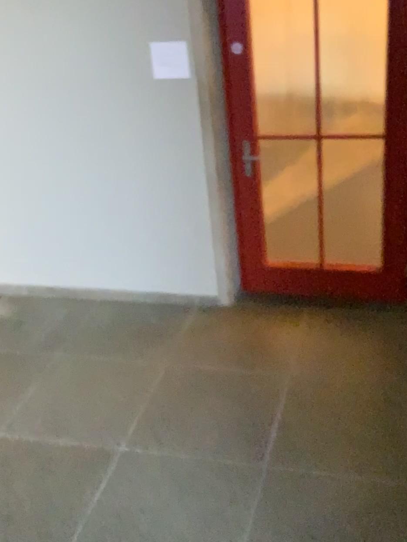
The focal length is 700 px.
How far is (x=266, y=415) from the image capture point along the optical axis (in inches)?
145

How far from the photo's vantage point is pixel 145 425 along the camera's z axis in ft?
12.2

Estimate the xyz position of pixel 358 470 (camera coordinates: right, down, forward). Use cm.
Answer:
(71, 92, 328)

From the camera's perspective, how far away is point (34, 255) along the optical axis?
4853 mm

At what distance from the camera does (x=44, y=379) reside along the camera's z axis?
416 centimetres

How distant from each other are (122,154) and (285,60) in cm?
114

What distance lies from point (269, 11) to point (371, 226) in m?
1.39

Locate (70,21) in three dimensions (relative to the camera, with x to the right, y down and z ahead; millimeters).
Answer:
(-752, -1414, 3942)

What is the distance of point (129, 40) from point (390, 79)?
4.80ft

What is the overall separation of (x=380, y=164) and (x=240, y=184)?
2.81ft

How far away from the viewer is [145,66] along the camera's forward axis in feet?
12.9

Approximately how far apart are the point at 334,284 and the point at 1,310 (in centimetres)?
224

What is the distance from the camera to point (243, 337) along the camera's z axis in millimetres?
4324

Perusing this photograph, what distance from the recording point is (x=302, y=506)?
3.14 metres

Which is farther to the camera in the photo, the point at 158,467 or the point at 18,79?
the point at 18,79

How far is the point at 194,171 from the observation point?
165 inches

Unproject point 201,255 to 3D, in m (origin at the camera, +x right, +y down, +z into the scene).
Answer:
(-0.01, -0.10, 4.48)

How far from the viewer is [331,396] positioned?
148 inches

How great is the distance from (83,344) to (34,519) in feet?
4.59

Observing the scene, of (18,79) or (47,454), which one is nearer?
(47,454)
